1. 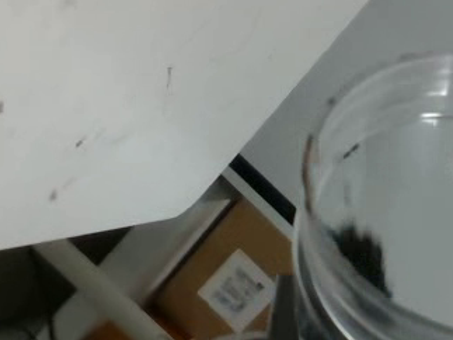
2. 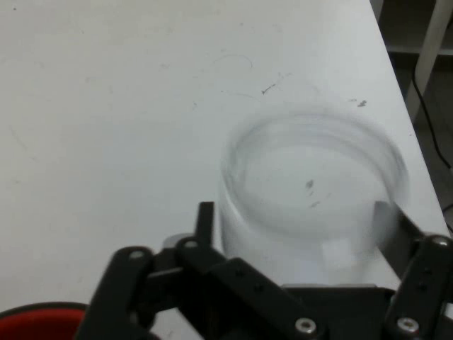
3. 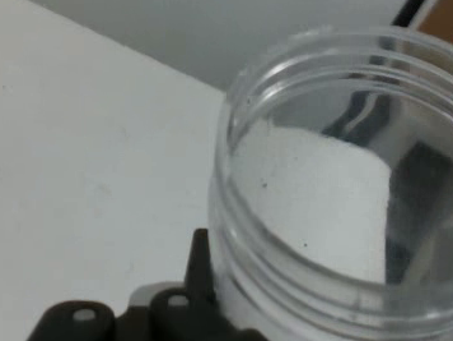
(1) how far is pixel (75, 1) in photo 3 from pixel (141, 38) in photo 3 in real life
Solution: approximately 110 millimetres
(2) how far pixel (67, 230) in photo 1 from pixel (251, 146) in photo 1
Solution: approximately 595 millimetres
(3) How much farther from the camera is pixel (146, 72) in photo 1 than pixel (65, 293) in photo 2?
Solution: 176 millimetres
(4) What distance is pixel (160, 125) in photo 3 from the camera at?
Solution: approximately 702 millimetres
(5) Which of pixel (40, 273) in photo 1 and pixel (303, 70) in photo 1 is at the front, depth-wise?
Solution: pixel (303, 70) in photo 1
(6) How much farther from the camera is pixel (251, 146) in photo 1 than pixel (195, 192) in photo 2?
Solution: 784 millimetres
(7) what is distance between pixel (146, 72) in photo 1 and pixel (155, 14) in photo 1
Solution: approximately 49 millimetres
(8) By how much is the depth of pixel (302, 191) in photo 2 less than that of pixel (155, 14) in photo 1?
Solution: 81 millimetres
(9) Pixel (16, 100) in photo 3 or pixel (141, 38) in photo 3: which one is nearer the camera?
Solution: pixel (16, 100) in photo 3
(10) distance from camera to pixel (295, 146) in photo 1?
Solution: approximately 1115 millimetres
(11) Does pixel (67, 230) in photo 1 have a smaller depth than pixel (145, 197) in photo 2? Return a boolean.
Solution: false
